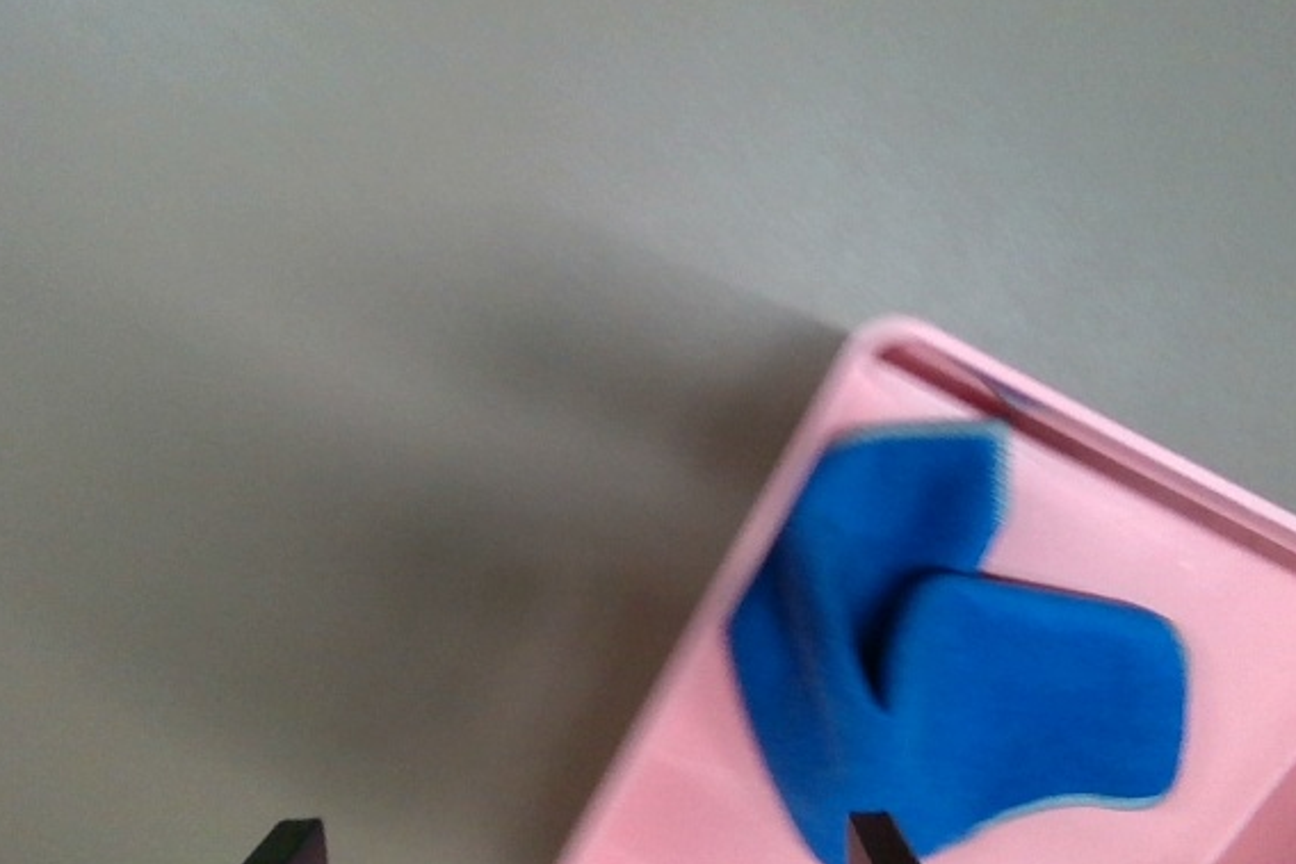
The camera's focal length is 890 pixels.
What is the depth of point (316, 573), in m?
0.386
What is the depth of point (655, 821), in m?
0.380
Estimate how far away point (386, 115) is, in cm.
33.7
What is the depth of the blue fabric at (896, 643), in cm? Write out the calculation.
Physical size ≈ 12.9 cm
Edges: (741, 680), (1087, 599)
Size in pixels = √((1087 − 741)² + (680 − 599)²) = 355 px
Depth = focal length × physical size ÷ size in pixels = 890 × 12.9 ÷ 355 = 32.3 cm
